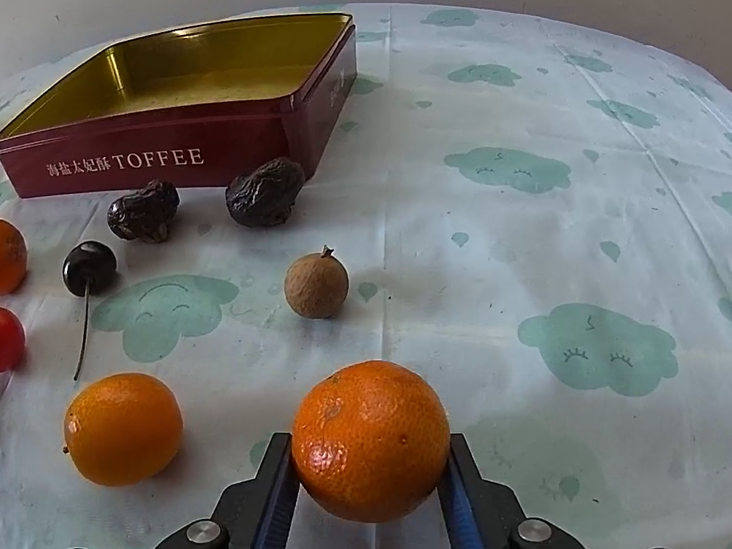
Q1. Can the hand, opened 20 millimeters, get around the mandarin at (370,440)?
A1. no

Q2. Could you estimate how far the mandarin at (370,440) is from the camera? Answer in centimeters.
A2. That's 10 centimeters.

